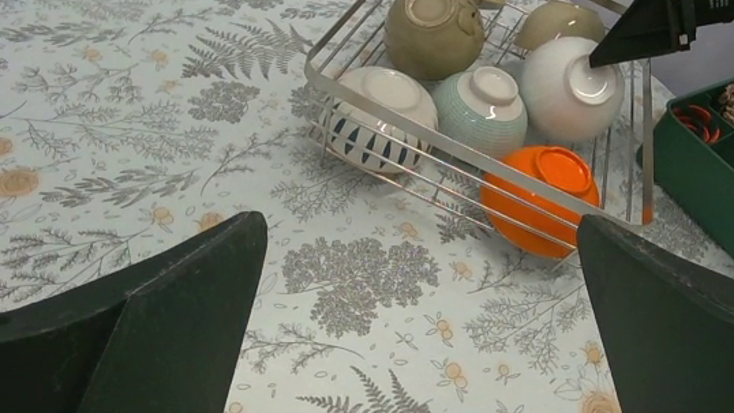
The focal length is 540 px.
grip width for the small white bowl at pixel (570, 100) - 3.9 inches
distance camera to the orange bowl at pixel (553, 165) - 18.8 inches
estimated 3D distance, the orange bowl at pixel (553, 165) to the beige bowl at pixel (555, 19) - 8.6 inches
